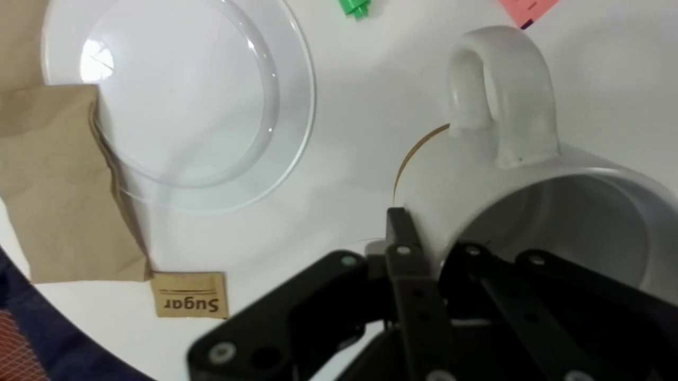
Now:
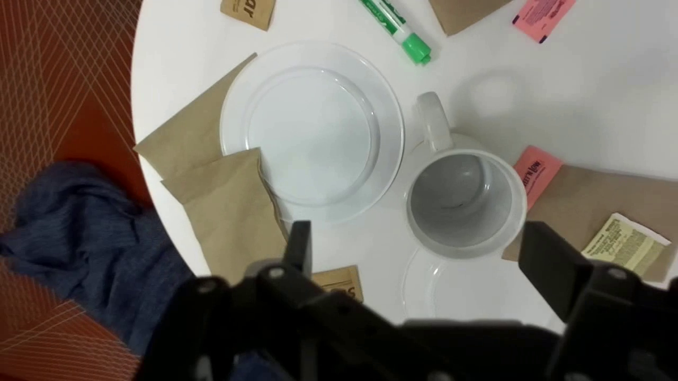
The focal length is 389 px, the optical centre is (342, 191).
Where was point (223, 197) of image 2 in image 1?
[41, 146]
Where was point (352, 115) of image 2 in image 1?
[244, 69]
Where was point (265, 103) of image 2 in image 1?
[113, 19]
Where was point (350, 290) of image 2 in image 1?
[212, 302]
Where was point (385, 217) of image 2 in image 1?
[272, 219]
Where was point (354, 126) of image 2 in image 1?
[244, 85]
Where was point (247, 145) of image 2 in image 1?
[82, 75]
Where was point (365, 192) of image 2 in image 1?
[248, 181]
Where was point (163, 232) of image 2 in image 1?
hidden
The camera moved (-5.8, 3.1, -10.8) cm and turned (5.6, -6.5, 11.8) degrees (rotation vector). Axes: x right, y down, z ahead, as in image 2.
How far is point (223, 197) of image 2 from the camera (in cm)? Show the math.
Match in image 1: (41, 146)
Lens distortion: small
Corrected for the turn = (41, 146) rotated by (-5.6, 6.5, -11.8) degrees = (107, 239)
Shift in x = 107 - 223 = -116 px
Pixels from centre = 107 - 342 = -235 px
Depth = (focal length * move right - pixels from centre * move ahead) / shift = (389 * (-5.8) - (-235) * (-10.8)) / (-116) = (-2256.2 - 2538) / (-116) = -4794.2 / (-116) = 41.3 cm
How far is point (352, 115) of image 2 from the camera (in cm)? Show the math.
Match in image 1: (244, 69)
Lens distortion: small
Corrected for the turn = (244, 69) rotated by (-5.6, 6.5, -11.8) degrees = (273, 129)
Shift in x = 273 - 352 = -79 px
Pixels from centre = 273 - 342 = -69 px
Depth = (focal length * move right - pixels from centre * move ahead) / shift = (389 * (-5.8) - (-69) * (-10.8)) / (-79) = (-2256.2 - 745.2) / (-79) = -3001.4 / (-79) = 38.0 cm
